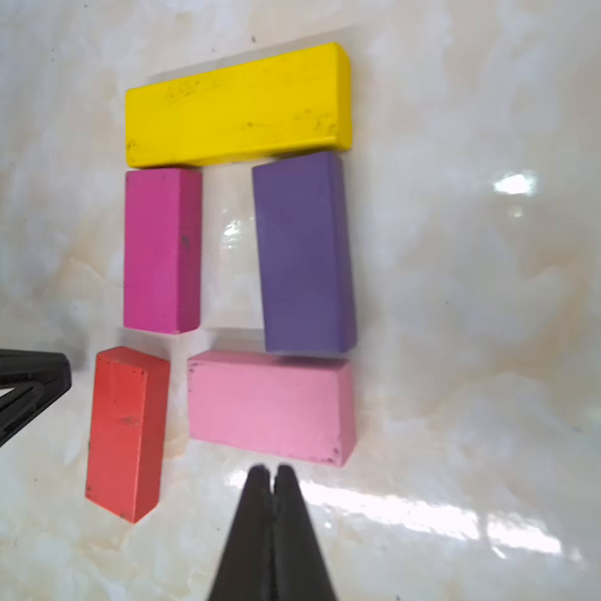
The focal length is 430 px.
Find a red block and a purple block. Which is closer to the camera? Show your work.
Red block: at (133, 375), depth ~ 17.7 cm
Purple block: at (298, 185), depth ~ 14.2 cm
Depths: 14.2 < 17.7
Closer: purple block
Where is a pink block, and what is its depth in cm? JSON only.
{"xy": [273, 405], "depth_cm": 14.8}
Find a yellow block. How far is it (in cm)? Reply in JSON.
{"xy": [273, 105], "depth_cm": 14.7}
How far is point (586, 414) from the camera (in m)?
0.121
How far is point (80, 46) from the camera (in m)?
0.212
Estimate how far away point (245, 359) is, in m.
0.157
